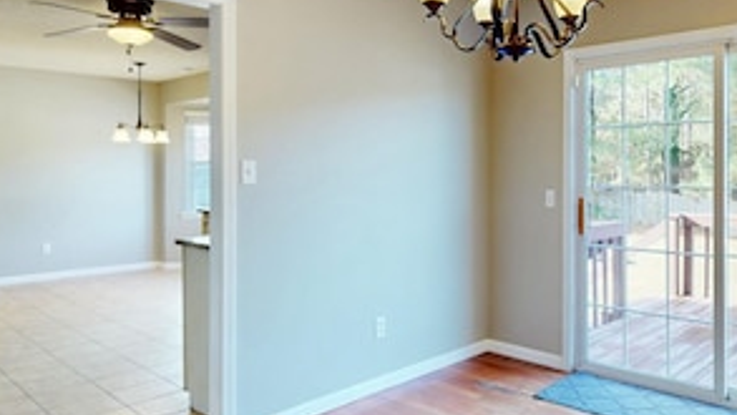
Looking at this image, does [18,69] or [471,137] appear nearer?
[471,137]

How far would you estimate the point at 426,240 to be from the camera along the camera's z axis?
4.18 metres

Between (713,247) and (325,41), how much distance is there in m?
2.47

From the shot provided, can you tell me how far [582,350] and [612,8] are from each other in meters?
2.20

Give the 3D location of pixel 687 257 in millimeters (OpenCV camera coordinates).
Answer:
(1885, 301, 3465)

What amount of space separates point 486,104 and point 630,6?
4.04 ft

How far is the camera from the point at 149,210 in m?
9.31

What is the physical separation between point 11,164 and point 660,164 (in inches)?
294

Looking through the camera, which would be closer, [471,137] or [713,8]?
[713,8]

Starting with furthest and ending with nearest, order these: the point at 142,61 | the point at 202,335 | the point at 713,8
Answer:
1. the point at 142,61
2. the point at 202,335
3. the point at 713,8

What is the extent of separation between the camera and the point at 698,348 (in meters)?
3.47

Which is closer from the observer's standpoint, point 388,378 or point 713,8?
point 713,8

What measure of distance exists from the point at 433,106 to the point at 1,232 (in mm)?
6179

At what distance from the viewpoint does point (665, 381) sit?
11.8 feet

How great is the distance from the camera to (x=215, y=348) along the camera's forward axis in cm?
337

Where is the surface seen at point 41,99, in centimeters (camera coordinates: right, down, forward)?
(-374, -132, 851)

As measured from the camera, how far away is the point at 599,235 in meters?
3.94

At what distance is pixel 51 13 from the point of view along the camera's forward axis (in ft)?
17.9

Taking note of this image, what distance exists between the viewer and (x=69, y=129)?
8699mm

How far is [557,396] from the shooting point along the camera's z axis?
3.65 m

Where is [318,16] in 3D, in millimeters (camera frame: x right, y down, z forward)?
(-239, -1055, 3578)

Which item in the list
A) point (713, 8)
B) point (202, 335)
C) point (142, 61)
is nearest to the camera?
point (713, 8)

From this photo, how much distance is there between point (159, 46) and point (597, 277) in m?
4.80
